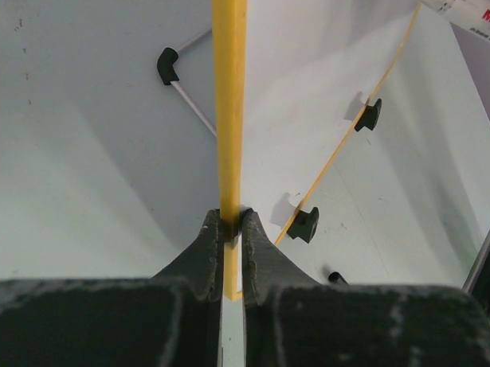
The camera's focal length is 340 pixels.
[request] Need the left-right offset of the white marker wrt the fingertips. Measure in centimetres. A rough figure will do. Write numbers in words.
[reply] Eight centimetres to the right
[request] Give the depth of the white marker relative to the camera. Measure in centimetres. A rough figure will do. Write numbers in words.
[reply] Eleven centimetres
